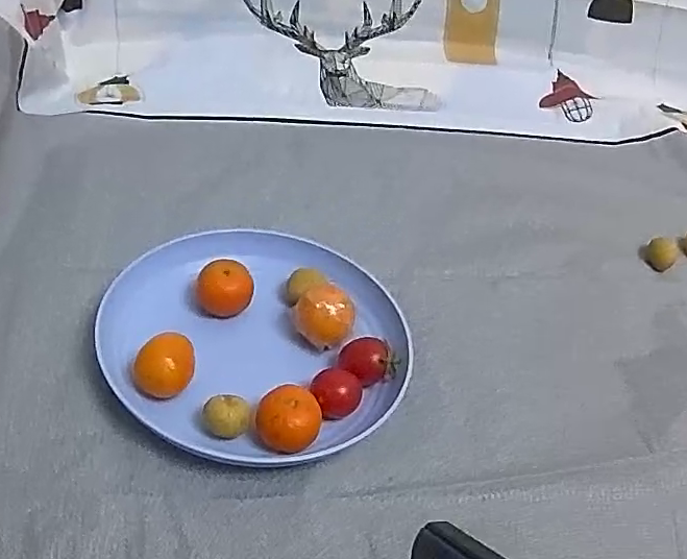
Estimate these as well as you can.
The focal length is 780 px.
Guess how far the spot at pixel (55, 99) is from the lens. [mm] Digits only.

646

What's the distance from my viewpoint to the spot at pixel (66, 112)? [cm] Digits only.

63.6

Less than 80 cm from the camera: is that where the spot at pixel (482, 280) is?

Yep

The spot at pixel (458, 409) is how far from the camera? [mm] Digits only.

464

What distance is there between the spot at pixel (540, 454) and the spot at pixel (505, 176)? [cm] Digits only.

28.6

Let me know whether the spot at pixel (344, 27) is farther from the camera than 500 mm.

Yep

